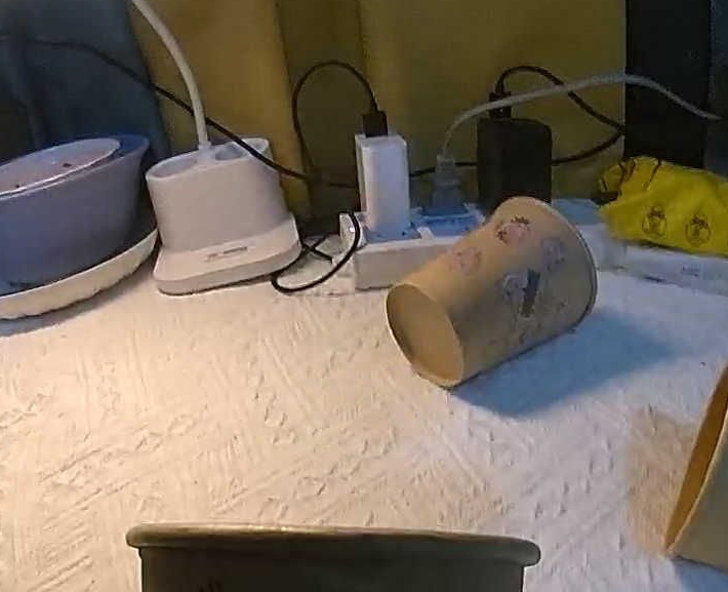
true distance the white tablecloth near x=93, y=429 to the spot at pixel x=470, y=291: 185mm
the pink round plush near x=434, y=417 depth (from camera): No pink round plush visible
